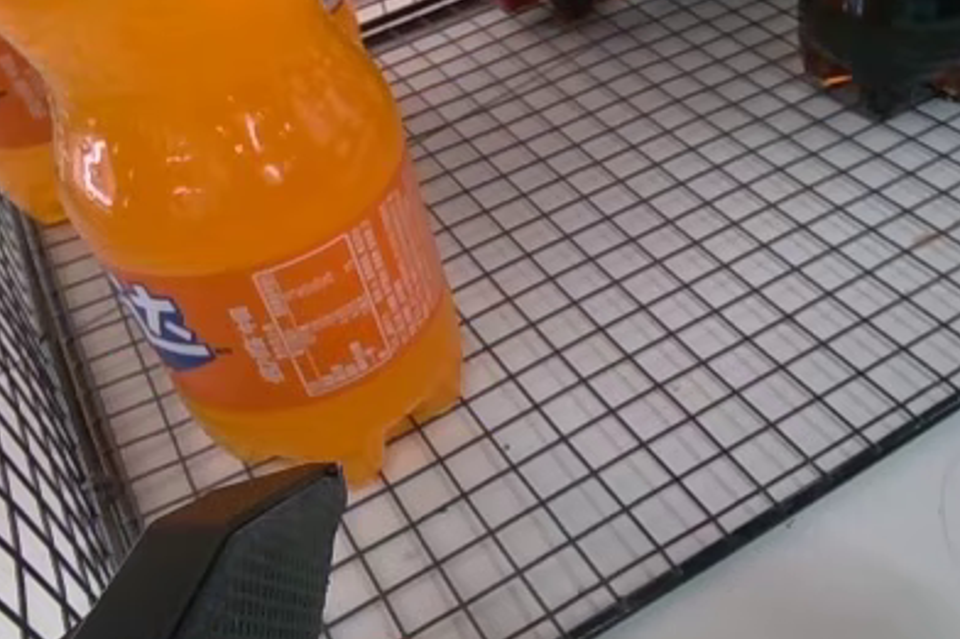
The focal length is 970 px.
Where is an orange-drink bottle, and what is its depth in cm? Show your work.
Position in the image: (238, 177)
Endpoints: (61, 197), (358, 35)
Span in pixels = sqrt((358 - 61)^2 + (197 - 35)^2) = 338 px
Actual span ≈ 6.0 cm
Distance from the camera = focal length * actual span / span in pixels = 970 * 6.0 / 338 = 17.2 cm
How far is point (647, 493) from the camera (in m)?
0.20
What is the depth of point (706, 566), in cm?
18.4
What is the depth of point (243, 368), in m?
0.18
